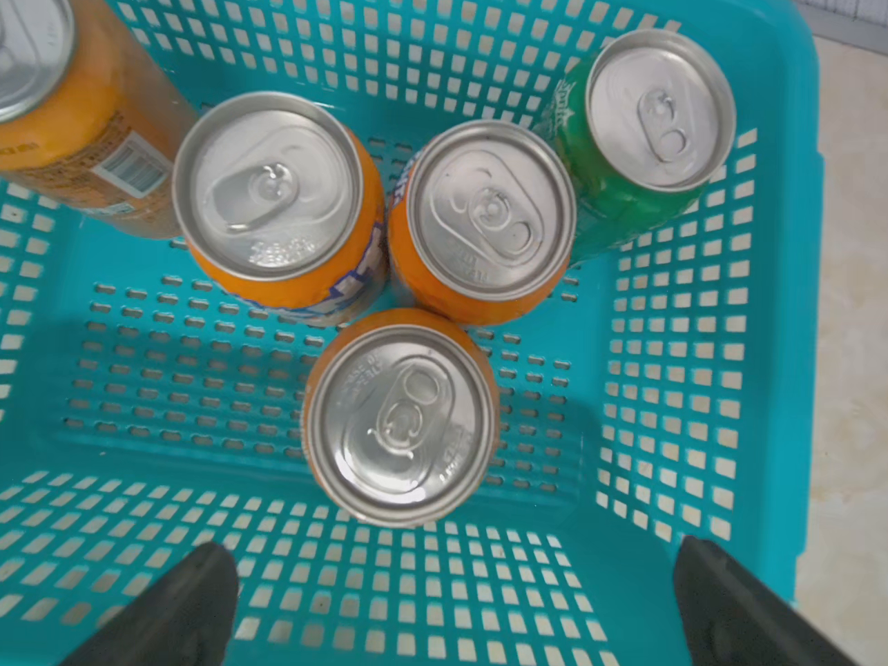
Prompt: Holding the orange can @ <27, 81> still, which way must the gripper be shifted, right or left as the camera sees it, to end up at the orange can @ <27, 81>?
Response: left

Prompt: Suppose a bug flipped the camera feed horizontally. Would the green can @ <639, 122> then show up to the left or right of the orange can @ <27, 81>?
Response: left

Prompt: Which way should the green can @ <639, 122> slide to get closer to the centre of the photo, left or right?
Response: left

